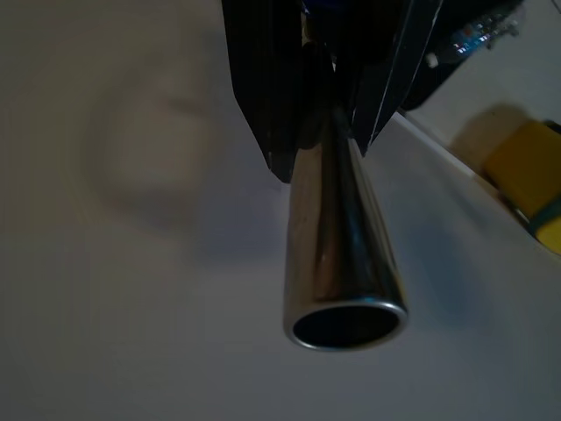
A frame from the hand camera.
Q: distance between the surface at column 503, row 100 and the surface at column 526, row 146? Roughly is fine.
about 5 inches

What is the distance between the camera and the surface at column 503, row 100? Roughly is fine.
about 33 inches

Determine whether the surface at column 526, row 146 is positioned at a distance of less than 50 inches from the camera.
yes

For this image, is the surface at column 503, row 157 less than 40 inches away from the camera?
yes

